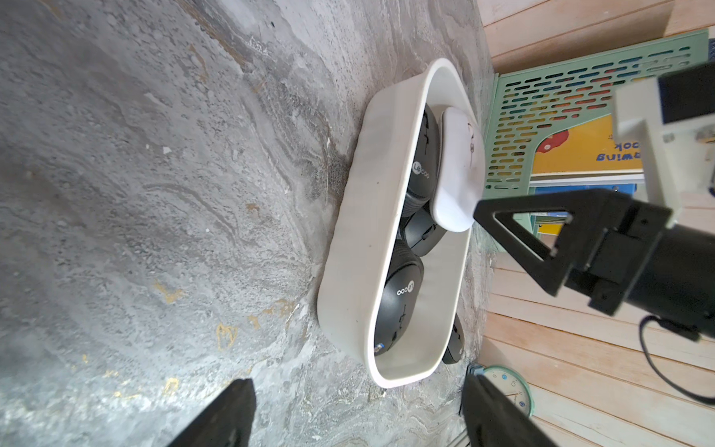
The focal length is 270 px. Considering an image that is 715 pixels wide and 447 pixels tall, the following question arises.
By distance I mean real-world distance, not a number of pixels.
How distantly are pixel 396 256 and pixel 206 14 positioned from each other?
175 mm

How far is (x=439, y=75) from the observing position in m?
0.216

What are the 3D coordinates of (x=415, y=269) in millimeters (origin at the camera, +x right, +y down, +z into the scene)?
(46, 35, 213)

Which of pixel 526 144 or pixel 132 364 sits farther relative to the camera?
pixel 526 144

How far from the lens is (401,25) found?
27.6cm

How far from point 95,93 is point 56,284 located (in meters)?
0.074

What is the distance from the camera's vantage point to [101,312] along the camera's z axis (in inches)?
4.60

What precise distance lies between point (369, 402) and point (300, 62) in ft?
1.012

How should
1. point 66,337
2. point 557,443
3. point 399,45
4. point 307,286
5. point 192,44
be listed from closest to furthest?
point 66,337
point 192,44
point 307,286
point 399,45
point 557,443

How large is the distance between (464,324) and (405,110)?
46.8 centimetres

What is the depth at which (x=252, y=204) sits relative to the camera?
167 mm

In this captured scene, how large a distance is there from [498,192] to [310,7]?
0.402 metres

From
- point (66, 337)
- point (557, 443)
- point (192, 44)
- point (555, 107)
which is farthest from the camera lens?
point (557, 443)

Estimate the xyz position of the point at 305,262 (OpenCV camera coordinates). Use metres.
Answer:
(-0.040, 0.028, 0.204)

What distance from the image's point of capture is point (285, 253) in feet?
0.619

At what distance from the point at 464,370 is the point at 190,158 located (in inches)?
24.67

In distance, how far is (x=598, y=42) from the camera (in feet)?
1.571

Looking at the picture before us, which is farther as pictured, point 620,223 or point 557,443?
point 557,443

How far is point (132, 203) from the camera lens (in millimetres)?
123

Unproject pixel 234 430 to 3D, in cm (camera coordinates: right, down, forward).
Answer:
(-3.6, 5.7, 7.7)

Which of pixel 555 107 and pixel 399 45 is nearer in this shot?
pixel 399 45

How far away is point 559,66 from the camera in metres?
0.478

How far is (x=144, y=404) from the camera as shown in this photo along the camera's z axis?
131 mm
